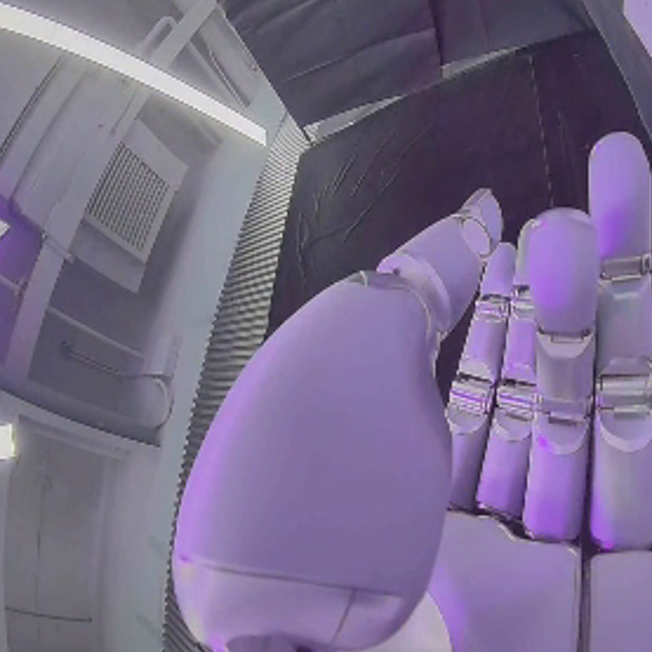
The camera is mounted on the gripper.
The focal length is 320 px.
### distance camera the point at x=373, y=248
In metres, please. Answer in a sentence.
I'd estimate 0.99 m.

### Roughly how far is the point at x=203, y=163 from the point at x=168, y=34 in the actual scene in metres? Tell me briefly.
Roughly 0.84 m.

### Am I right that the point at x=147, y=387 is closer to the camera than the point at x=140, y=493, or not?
No

